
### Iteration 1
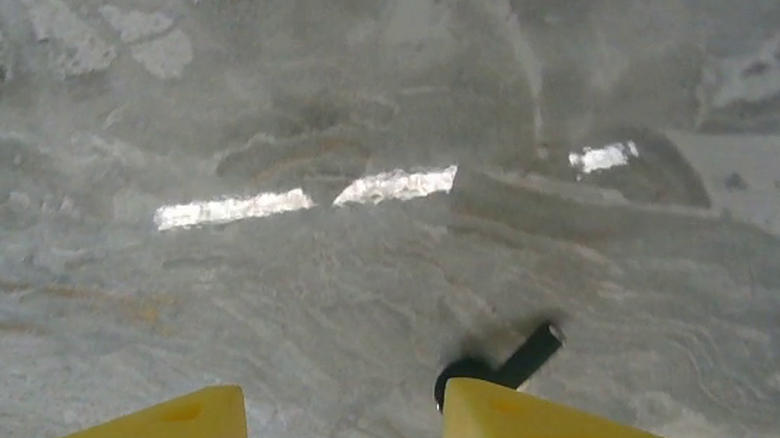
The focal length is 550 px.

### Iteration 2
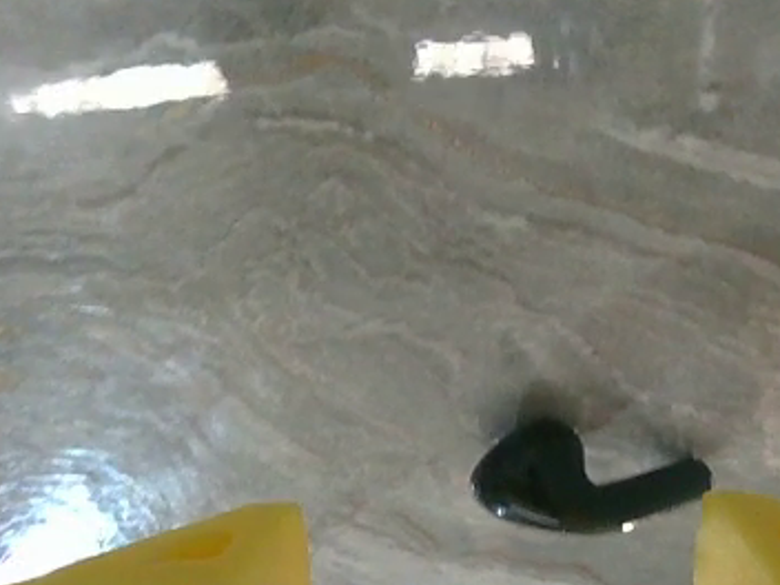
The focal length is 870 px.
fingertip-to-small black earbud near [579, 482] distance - 2.5 centimeters
